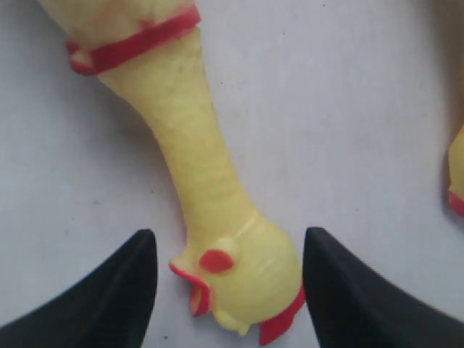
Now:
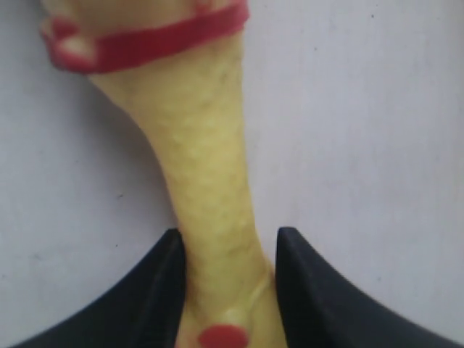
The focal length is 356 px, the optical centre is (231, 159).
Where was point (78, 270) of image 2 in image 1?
[127, 217]
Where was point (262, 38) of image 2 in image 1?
[243, 35]
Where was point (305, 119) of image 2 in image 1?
[282, 91]
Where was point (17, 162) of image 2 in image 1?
[78, 140]
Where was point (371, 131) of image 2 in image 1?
[334, 97]
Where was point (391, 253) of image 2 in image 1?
[363, 191]
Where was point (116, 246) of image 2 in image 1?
[152, 197]
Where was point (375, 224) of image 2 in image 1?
[347, 169]
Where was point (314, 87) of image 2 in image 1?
[286, 67]
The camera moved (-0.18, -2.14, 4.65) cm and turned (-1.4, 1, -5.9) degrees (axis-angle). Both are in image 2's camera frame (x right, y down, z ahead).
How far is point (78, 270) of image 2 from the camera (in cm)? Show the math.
Match in image 1: (127, 217)
Lens distortion: small
With the camera's turn undone = (127, 217) rotated by (1.4, -1, 5.9) degrees = (116, 197)
Parallax in y = 197 − 270 = -73 px
Pixels from centre = 197 − 159 = 38 px
Depth = (focal length × move down − pixels from centre × move ahead) / parallax = (356 × (-2.14) − 38 × 4.65) / (-73) = (-761.84 − 176.7) / (-73) = -938.54 / (-73) = 12.9 cm
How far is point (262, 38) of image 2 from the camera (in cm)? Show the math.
Match in image 1: (243, 35)
Lens distortion: small
With the camera's turn undone = (243, 35) rotated by (1.4, -1, 5.9) degrees = (250, 27)
Parallax in x = 250 − 262 = -12 px
Pixels from centre = 250 − 231 = 19 px
Depth = (focal length × move right − pixels from centre × move ahead) / parallax = (356 × (-0.18) − 19 × 4.65) / (-12) = (-64.08 − 88.35) / (-12) = -152.43 / (-12) = 12.7 cm
